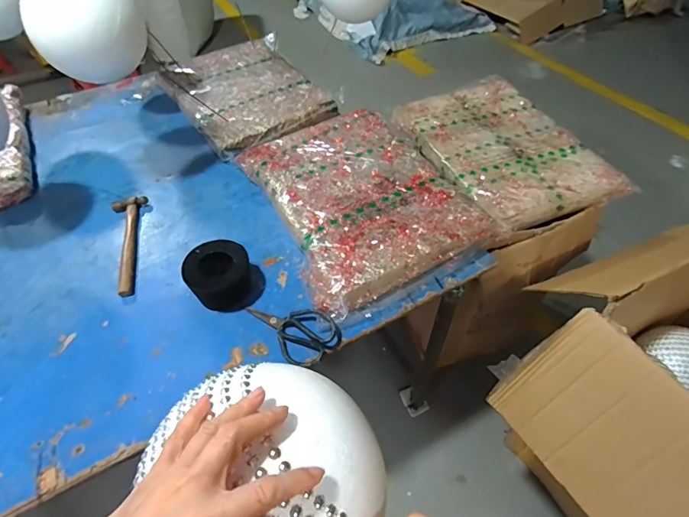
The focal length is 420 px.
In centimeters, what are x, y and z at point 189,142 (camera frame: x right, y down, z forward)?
(-42.6, -31.9, 116.7)

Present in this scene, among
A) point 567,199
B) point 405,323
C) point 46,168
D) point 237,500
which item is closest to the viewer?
point 237,500

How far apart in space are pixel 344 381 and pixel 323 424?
3.659ft

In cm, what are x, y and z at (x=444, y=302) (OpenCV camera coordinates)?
(22.7, 10.0, 96.3)

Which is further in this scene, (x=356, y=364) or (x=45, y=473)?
(x=356, y=364)

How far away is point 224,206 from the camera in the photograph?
39.09 inches

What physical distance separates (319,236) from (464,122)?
0.61 metres

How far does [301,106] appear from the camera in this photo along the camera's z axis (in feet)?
3.85

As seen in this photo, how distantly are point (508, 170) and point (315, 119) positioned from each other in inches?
20.64

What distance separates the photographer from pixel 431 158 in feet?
3.54

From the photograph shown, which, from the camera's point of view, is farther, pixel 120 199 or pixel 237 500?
pixel 120 199

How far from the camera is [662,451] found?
0.65 meters

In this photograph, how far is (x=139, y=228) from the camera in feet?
3.11

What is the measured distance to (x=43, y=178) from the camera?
1.09 metres

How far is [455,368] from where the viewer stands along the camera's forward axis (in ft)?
4.58

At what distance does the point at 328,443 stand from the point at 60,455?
0.56 metres

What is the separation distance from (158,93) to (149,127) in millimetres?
220

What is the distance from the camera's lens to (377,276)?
0.76 metres

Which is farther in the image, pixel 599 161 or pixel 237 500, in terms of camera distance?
pixel 599 161

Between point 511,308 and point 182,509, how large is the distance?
4.210 ft

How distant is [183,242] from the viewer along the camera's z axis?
926 mm

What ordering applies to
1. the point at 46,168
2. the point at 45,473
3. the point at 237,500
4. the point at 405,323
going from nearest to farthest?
the point at 237,500, the point at 45,473, the point at 46,168, the point at 405,323

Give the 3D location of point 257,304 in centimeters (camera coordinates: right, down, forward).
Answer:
(-16.2, 8.5, 79.3)
